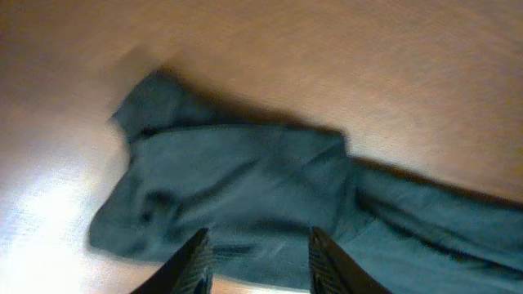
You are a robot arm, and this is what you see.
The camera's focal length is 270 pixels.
- Check the distance from my fingertips to the grey garment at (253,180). [centimetres] No need to be exact.
- 16 cm
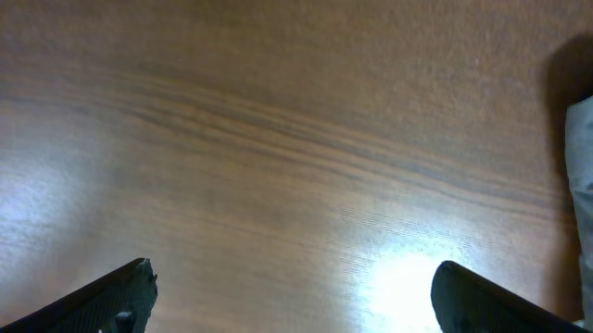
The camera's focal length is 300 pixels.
- Check the distance from my fingertips to the grey garment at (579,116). [centimetres] No need to be exact.
- 23 cm
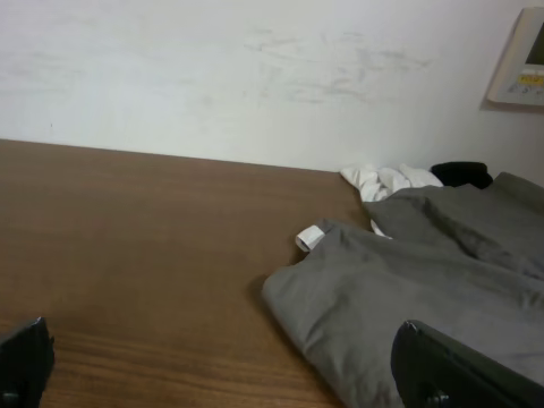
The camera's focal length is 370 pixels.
- Check the distance from my fingertips to the grey garment at (476,272). [centimetres] No need to be exact.
- 33 cm
